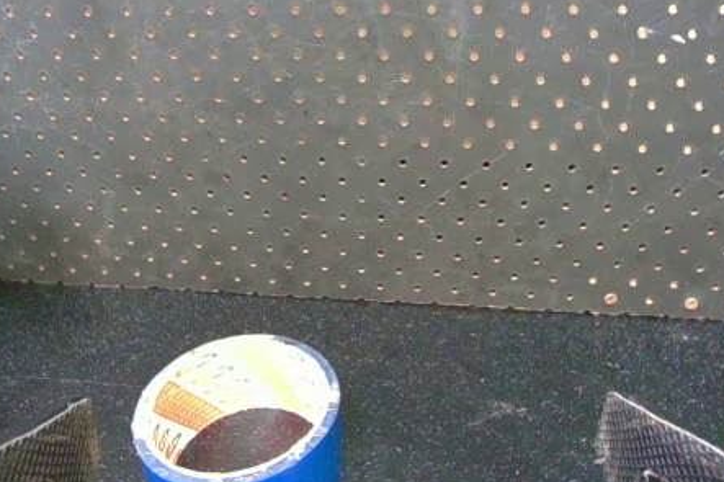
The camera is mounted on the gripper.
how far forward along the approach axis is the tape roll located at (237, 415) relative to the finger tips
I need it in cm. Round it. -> It's 14 cm.
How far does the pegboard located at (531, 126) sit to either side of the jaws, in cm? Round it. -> For the pegboard located at (531, 126): 10 cm to the right.
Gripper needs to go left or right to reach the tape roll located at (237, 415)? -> I'm going with left.
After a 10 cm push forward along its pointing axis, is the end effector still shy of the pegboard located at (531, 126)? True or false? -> True
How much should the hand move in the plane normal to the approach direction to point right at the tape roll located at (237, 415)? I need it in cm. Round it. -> The in-plane displacement from the gripper axis to the tape roll located at (237, 415) amounts to 6 cm to the left and 15 cm down.
